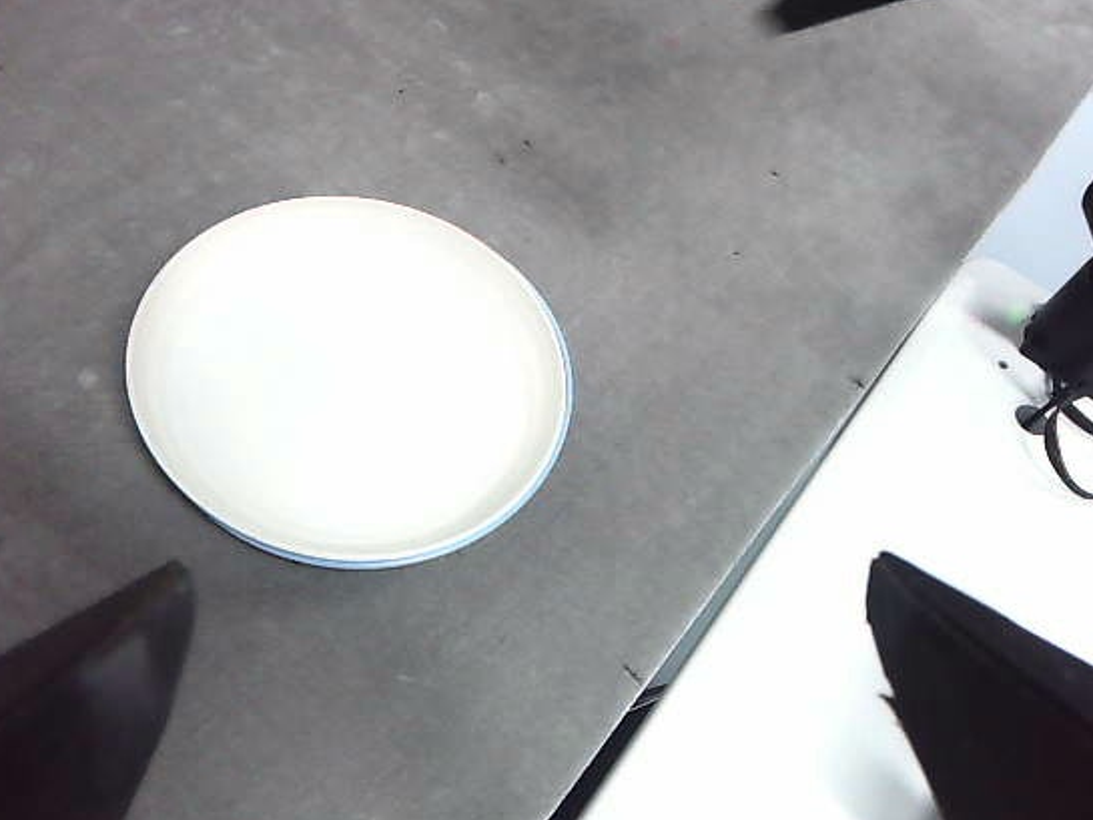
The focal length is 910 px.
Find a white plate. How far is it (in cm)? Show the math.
Pixel: (351, 377)
Endpoints: (127, 381), (570, 381)
Size in the image = 570 - 127 = 443 px
Physical size ≈ 21.4 cm
Depth = focal length * physical size / size in the image = 910 * 21.4 / 443 = 44.0 cm
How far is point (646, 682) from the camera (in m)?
0.41
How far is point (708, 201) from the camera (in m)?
0.58
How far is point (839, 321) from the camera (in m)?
0.54
